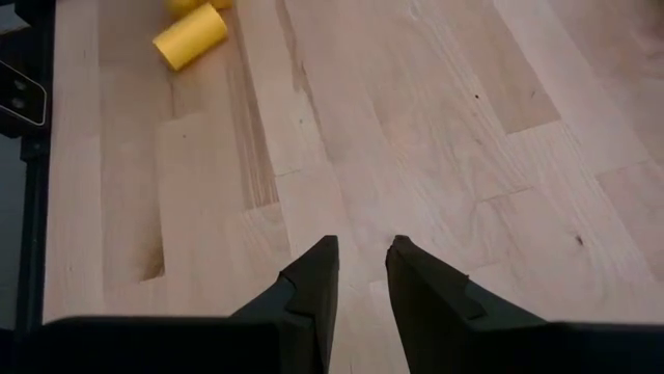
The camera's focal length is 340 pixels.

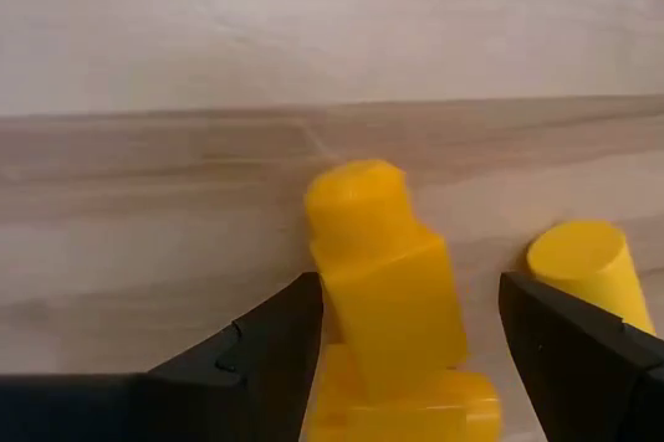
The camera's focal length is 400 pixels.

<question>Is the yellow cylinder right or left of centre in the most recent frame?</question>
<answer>Right.</answer>
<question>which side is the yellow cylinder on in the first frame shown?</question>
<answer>Left.</answer>
